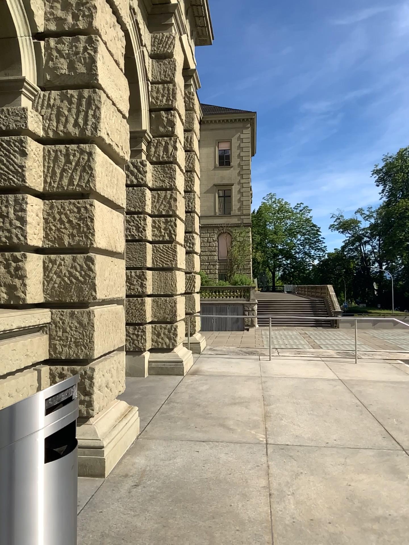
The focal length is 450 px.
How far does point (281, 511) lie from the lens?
3.28 m

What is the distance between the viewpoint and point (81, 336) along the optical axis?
4.10 meters

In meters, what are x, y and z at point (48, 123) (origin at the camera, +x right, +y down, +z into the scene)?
(-1.43, -1.33, 4.20)

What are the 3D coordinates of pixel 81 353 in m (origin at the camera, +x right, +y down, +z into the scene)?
(-1.11, 0.79, 4.11)

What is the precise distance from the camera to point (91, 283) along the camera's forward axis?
13.8 ft

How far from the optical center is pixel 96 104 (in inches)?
166

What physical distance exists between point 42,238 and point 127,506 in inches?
92.6

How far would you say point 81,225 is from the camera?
4168mm

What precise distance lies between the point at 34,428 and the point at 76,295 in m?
2.54

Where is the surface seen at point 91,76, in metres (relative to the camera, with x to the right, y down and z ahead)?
(-1.04, -1.77, 4.23)

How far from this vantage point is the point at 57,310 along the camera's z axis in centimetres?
412

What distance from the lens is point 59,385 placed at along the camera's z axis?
2.20 metres

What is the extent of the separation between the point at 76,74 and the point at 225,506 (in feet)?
12.8

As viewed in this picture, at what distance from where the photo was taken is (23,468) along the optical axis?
5.45ft

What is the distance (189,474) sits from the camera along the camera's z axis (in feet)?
12.6

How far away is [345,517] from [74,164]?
3639mm
